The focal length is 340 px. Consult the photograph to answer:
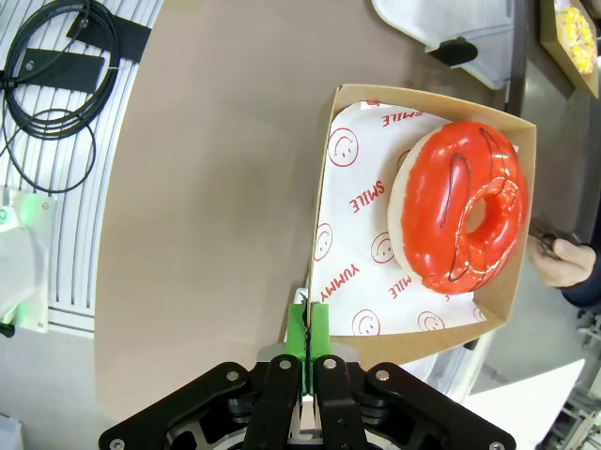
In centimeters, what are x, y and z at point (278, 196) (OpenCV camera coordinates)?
(-2.8, -4.5, 42.1)

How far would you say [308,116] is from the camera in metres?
0.412

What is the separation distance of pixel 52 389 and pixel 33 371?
0.125 meters

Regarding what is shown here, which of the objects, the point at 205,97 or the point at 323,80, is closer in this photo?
the point at 205,97

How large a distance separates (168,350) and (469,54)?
601mm

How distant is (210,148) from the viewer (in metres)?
0.379

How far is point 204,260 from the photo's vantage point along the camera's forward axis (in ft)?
1.327

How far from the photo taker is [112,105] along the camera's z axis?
17.42 inches

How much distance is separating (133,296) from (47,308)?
9.37 inches

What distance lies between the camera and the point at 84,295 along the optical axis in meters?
0.489

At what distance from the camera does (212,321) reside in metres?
0.424

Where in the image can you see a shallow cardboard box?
(343,164)

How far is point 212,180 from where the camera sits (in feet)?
1.274

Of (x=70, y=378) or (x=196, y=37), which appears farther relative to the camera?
(x=70, y=378)

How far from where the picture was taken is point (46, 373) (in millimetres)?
1145

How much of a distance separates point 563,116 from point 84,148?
0.678m

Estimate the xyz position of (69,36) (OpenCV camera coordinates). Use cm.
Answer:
(-36.2, -30.7, 37.5)

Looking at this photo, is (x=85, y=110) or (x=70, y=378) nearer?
(x=85, y=110)
